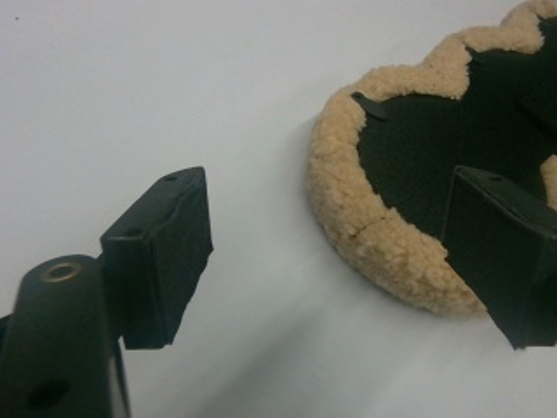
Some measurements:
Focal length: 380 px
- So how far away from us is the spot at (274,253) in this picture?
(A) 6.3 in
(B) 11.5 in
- (A)
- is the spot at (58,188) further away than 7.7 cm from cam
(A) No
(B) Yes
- (B)
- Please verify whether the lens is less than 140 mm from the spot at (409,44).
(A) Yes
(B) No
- (B)
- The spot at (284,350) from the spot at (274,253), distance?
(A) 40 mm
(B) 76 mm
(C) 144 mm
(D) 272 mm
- (A)
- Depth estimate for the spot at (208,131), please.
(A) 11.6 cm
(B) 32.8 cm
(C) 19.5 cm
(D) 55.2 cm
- (C)
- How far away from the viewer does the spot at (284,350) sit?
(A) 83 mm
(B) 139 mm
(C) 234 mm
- (B)
